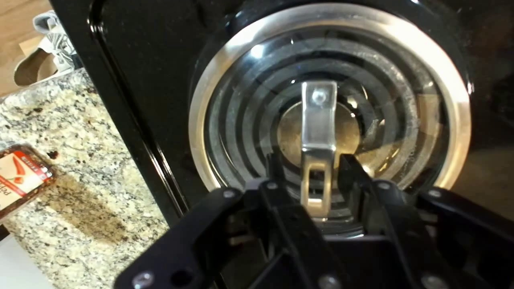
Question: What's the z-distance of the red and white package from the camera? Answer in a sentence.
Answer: Its depth is about 29.8 centimeters.

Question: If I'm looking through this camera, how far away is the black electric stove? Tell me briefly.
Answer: Looks like 18.8 centimeters.

